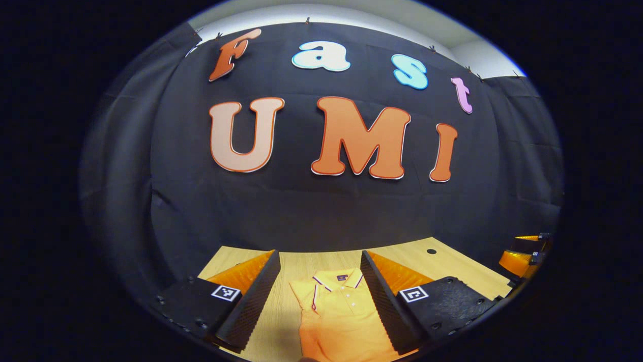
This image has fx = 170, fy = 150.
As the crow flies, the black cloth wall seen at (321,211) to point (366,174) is 0.234 meters.
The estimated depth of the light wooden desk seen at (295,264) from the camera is 0.558 meters.
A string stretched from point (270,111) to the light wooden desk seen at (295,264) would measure 0.665 meters.
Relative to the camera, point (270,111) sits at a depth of 0.517 meters.
